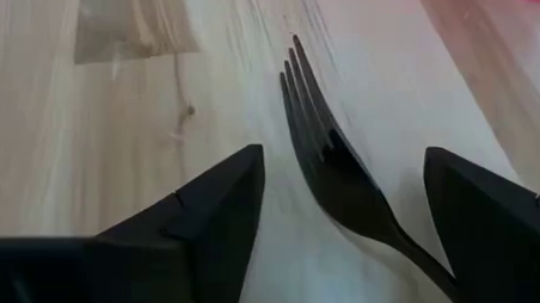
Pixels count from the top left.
### how far left right up down to get on the dark fork at <347, 192>
(in centimeters) Answer in a sentence.
Move 0.0 cm to the right and 0.7 cm down.

